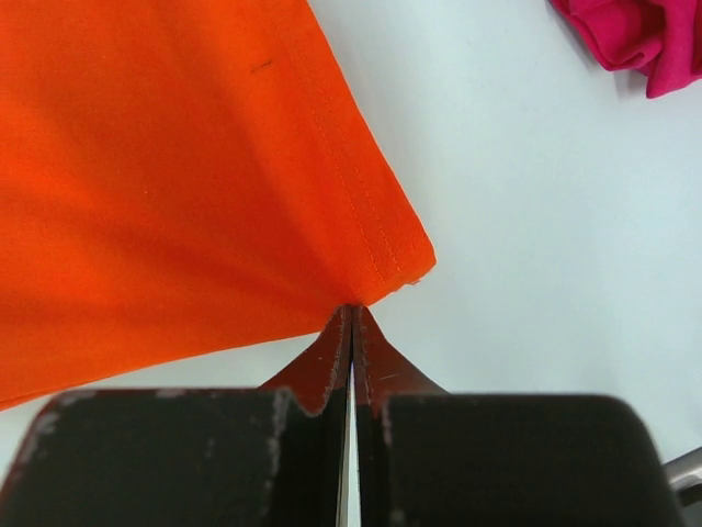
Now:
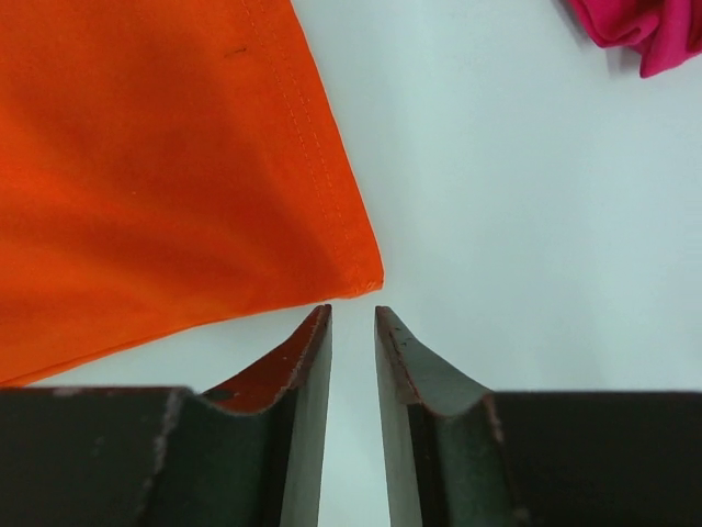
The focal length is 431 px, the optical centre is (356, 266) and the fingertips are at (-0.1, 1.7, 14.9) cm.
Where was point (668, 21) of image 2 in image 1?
[671, 46]
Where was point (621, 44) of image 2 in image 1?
[627, 67]
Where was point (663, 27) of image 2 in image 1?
[665, 52]
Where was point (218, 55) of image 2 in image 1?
[245, 69]
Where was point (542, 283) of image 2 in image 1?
[555, 294]
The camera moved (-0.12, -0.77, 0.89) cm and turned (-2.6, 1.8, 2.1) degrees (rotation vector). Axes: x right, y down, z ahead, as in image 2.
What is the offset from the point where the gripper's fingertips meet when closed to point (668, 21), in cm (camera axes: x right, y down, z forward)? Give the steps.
In image 1: (671, 46)
Lens distortion: small
Corrected for the turn = (671, 46) rotated by (2.6, -1.8, -2.1) degrees = (650, 15)
Parallax in x = 650 - 668 = -18 px
Pixels from centre = 650 - 356 = 294 px
Depth = (focal length · move right - pixels from centre · move ahead) / parallax = (431 · (-0.12) - 294 · 0.89) / (-18) = (-51.72 - 261.66) / (-18) = -313.38 / (-18) = 17.4 cm
Right of the camera ≈ 12.8 cm
Down from the camera ≈ -10.0 cm
Offset = (right, down, depth) - fingertips = (12.8, -10.0, 17.4) - (-0.1, 1.7, 14.9) = (12.9, -11.7, 2.5) cm
If I closed now, would that point be between the fingertips? no
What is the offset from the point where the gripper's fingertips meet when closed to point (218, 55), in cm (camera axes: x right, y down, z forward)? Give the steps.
In image 1: (245, 69)
Lens distortion: small
Corrected for the turn = (245, 69) rotated by (2.6, -1.8, -2.1) degrees = (220, 48)
Parallax in y = 48 - 55 = -7 px, too small to triangulate
Depth ≈ 17.0 cm
Right of the camera = (x - centre x) · depth / focal length = (218 - 356) · 17.0 / 431 = -5.4 cm
Down from the camera = (y - centre y) · depth / focal length = (55 - 266) · 17.0 / 431 = -8.3 cm
Offset = (right, down, depth) - fingertips = (-5.4, -8.3, 17.0) - (-0.1, 1.7, 14.9) = (-5.3, -10.0, 2.1) cm
If I closed now, would that point be between the fingertips? no
